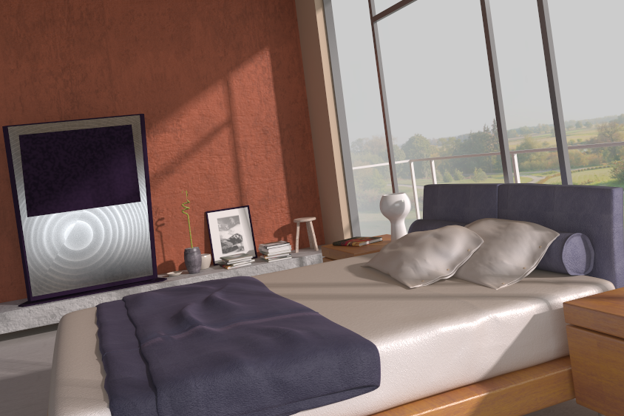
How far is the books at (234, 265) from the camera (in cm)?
648.7
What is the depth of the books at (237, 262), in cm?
650.0
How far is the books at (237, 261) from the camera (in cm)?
648.9
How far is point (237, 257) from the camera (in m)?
6.485
